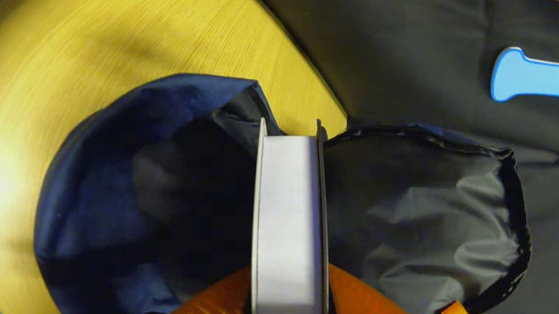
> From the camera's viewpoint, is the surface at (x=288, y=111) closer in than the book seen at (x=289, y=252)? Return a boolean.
False
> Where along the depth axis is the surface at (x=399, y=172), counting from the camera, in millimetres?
The depth is 171 mm.
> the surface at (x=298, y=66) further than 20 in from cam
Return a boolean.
False
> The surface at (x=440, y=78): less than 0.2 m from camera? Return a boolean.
False
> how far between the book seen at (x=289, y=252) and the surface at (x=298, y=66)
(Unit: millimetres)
379 mm
